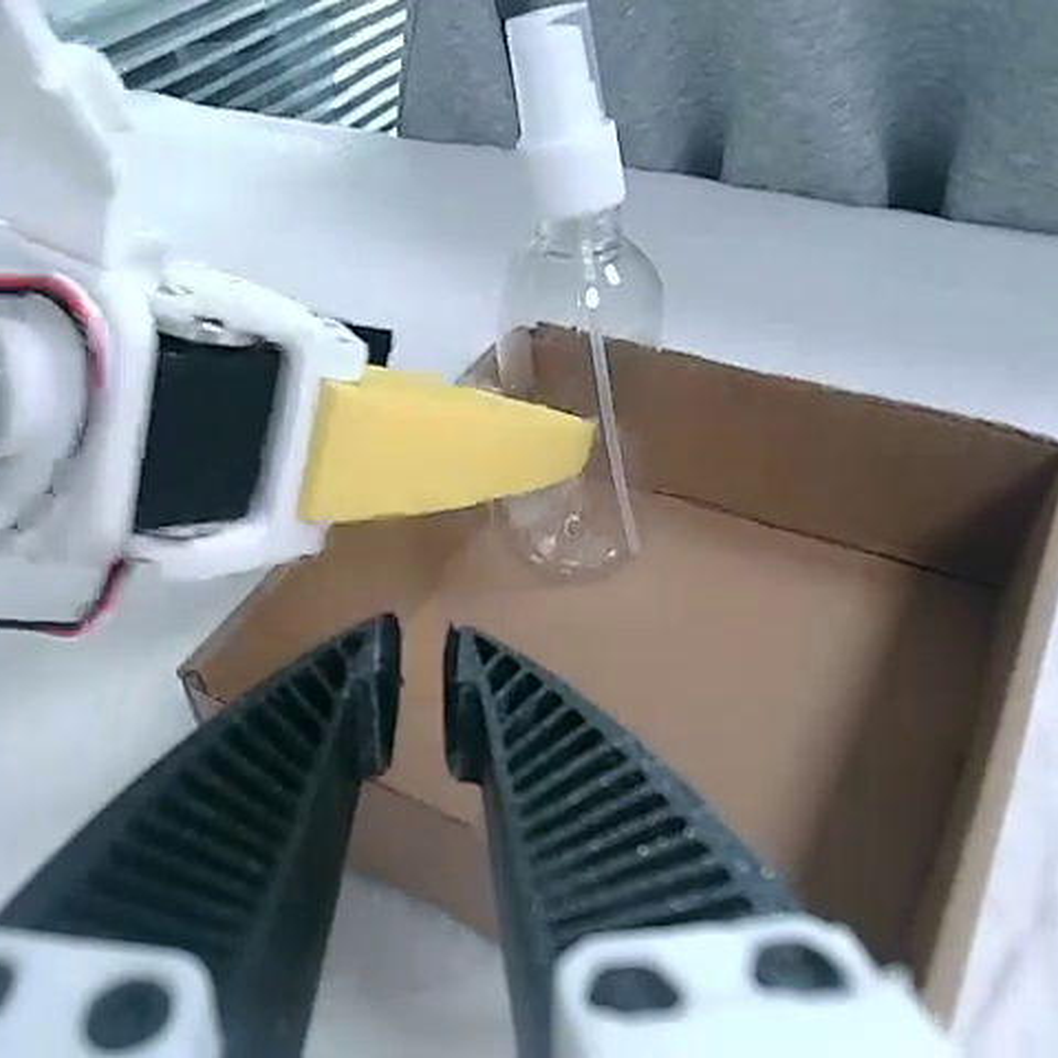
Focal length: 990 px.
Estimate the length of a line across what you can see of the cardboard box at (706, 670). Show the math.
Real size ≈ 16.4 cm
Opposite edges: (276, 574), (1021, 741)
Size in pixels = √((1021 - 276)² + (741 - 574)²) = 763 px
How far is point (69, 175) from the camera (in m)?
0.148
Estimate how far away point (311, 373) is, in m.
0.164
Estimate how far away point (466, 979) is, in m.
0.225
